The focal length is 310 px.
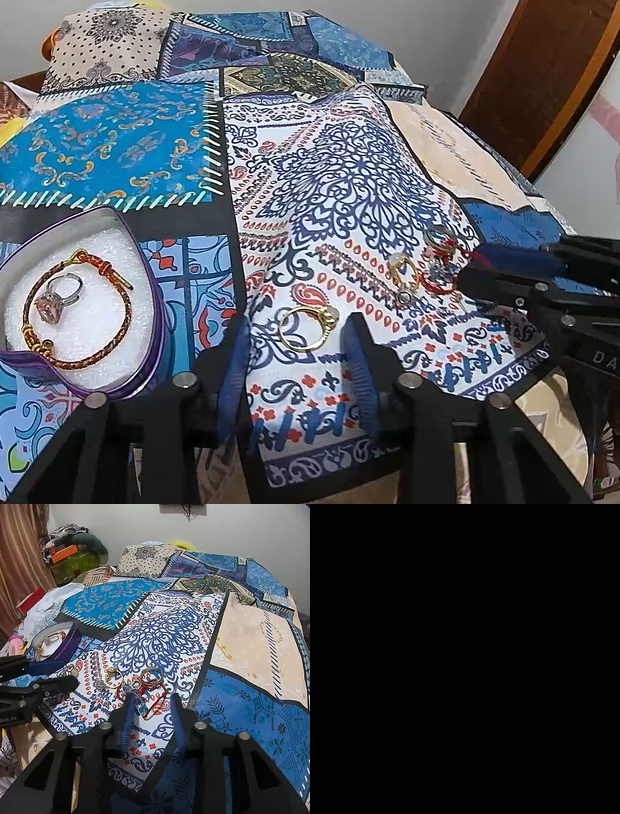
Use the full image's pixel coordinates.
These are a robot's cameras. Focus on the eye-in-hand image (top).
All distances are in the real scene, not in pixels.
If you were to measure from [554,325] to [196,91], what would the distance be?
40.7 centimetres

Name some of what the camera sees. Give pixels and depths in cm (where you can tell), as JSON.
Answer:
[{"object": "braided gold-red bracelet", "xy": [119, 333]}, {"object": "wooden door", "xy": [562, 49]}, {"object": "gold ring", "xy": [306, 326]}, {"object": "pink stone", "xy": [57, 303], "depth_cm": 10.6}, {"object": "purple heart-shaped tin", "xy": [149, 323], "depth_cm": 11.4}]

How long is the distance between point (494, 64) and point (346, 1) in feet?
3.804

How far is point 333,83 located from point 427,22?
1.543m

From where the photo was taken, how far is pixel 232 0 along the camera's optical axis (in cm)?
97.9

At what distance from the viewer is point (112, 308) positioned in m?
0.116

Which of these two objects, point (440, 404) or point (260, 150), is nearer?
point (440, 404)

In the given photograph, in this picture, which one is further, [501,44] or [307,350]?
[501,44]

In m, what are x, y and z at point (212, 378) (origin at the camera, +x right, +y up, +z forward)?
(-0.028, -0.037, 0.080)

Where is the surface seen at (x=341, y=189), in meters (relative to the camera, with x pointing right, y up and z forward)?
(0.018, 0.035, 0.170)

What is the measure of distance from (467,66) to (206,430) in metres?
2.387

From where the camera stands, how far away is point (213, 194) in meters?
0.203

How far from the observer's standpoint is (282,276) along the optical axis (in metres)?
0.134

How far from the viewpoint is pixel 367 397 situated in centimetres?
8.2

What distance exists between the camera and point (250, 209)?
198mm

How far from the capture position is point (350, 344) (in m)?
0.110

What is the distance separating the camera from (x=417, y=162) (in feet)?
0.787

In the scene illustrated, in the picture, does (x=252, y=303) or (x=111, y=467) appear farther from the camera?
(x=252, y=303)
